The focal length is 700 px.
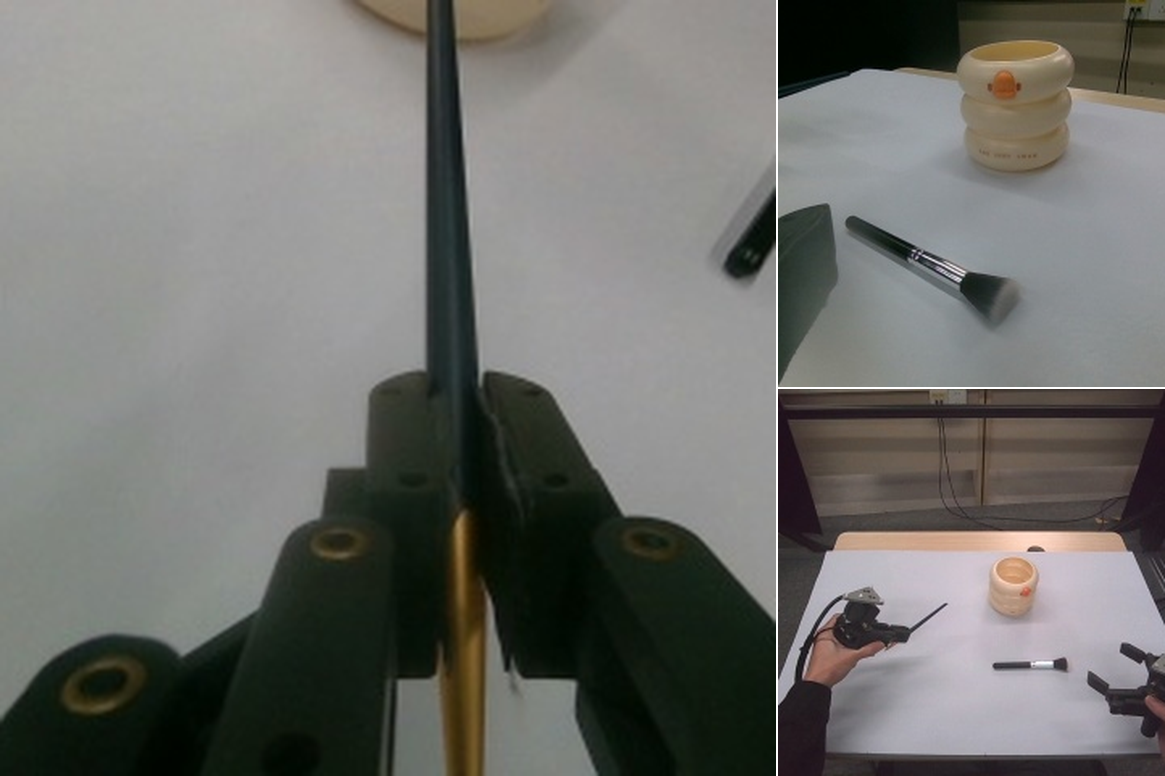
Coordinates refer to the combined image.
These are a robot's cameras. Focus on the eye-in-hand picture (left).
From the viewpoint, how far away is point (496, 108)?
10.37 inches

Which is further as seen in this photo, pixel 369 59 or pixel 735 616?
pixel 369 59

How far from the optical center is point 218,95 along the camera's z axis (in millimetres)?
237

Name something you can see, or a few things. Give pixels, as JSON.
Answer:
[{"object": "thin dark brush", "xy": [447, 195]}]

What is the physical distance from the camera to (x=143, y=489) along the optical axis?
0.548 feet

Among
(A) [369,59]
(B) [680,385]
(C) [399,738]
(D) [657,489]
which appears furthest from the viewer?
(A) [369,59]

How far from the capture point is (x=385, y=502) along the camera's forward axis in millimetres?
75

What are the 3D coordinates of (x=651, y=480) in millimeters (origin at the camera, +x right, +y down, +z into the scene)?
(74, 26, 197)

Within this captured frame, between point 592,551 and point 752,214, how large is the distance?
239 mm

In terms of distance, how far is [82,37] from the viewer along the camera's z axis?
237 mm

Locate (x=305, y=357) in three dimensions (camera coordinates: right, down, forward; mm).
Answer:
(-23, -8, 194)

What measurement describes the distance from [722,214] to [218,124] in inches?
7.24

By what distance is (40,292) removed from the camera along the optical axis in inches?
7.37

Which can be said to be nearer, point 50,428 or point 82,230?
point 50,428

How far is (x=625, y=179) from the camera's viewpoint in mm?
258

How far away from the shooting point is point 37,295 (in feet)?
0.61

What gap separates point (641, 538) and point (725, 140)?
26.4cm

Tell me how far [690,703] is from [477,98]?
9.87 inches
